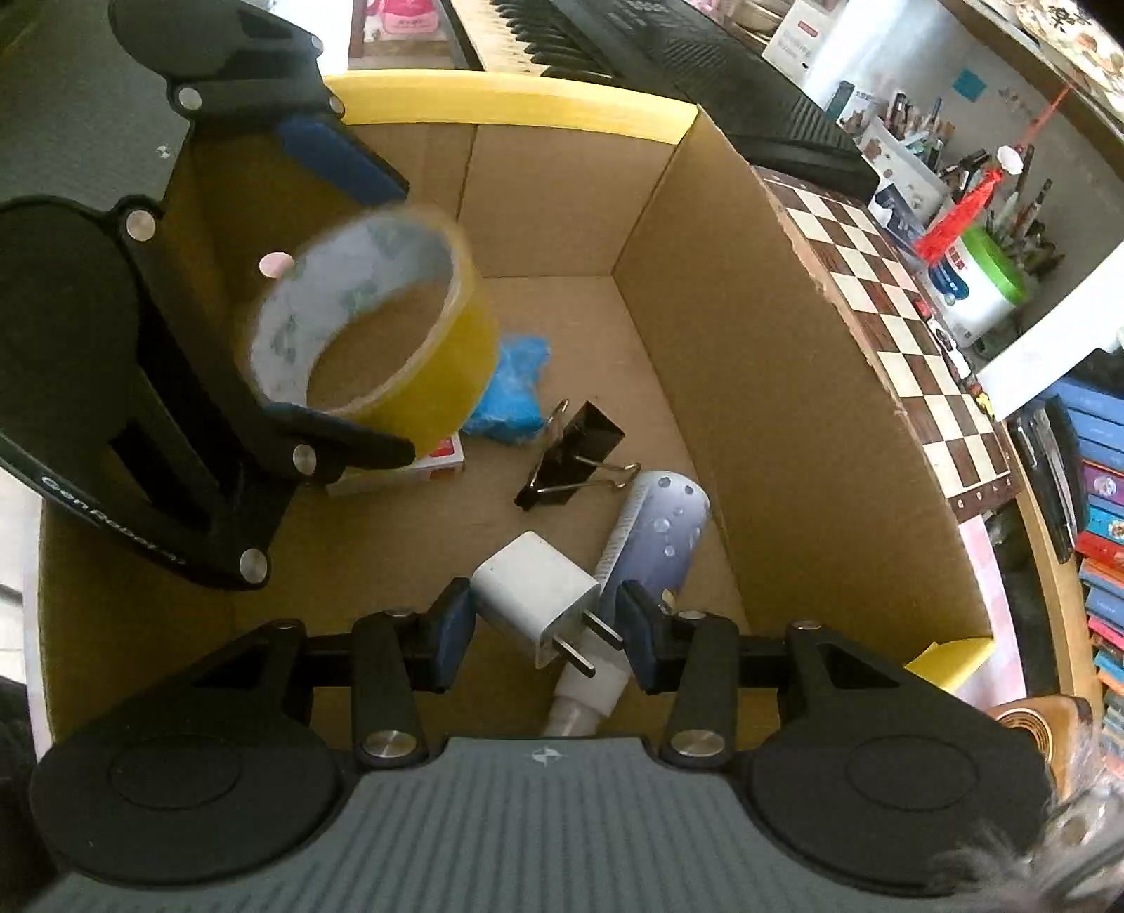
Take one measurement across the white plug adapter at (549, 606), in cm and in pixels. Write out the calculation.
True span ~ 2.6 cm
Opposite edges: (515, 643), (584, 570)
Span in the image = sqrt((584 - 515)**2 + (643 - 570)**2) = 100 px
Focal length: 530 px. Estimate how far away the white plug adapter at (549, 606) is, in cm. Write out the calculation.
Depth = focal length * true span / span in the image = 530 * 2.6 / 100 = 13.8 cm
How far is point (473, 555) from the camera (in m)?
0.198
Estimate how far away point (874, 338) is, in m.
0.265
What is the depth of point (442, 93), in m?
0.155
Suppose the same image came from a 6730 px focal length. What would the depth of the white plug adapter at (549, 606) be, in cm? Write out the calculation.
Depth = focal length * true span / span in the image = 6730 * 2.6 / 100 = 175.0 cm
